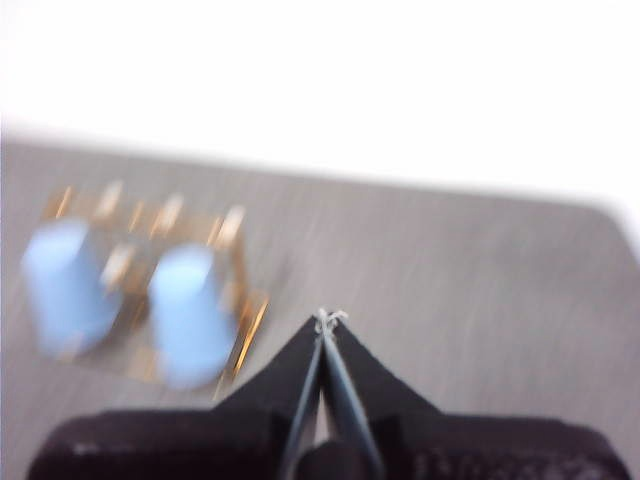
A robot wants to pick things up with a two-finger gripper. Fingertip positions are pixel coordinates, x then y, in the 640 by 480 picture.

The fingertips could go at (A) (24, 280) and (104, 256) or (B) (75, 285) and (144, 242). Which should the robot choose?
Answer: A

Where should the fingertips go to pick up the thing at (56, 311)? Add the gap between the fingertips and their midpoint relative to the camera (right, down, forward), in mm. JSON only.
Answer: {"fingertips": [[23, 268], [109, 266]], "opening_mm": 88, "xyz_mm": [-279, 31, 483]}

